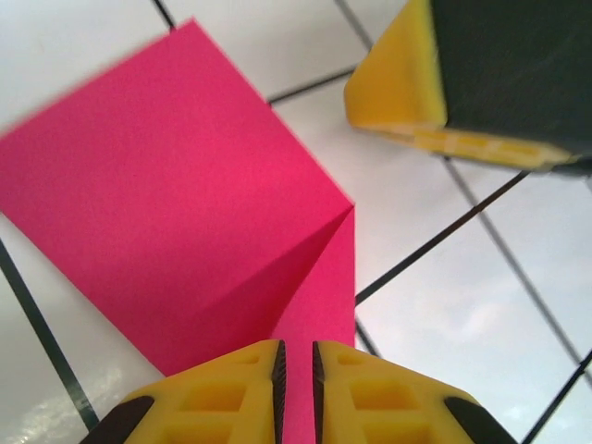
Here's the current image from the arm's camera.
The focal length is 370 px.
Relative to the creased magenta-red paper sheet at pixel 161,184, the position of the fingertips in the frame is lower.
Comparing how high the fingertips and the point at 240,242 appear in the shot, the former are lower.
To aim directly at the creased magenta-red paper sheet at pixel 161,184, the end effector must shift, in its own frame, up.
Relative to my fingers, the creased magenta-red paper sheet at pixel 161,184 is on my left.
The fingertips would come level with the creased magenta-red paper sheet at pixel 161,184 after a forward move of 0.07 m.
